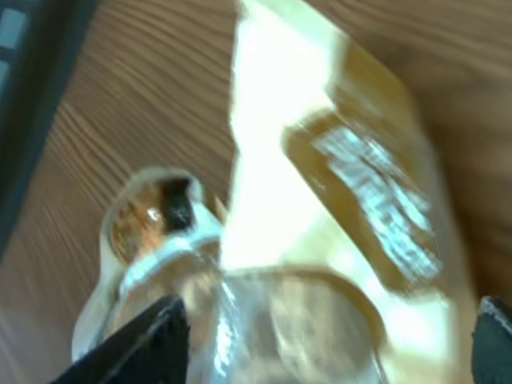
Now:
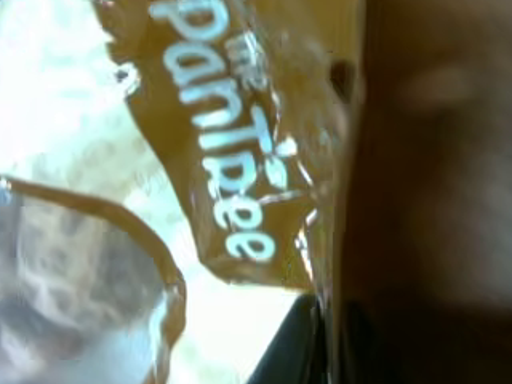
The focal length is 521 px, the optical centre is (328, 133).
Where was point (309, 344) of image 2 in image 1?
on the gripper
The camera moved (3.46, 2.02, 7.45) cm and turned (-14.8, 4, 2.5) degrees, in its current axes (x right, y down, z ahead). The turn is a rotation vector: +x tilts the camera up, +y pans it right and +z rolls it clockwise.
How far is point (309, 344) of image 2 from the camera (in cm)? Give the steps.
Match in image 1: it moves with the camera, so can't triangulate
Depth ~ 7.4 cm
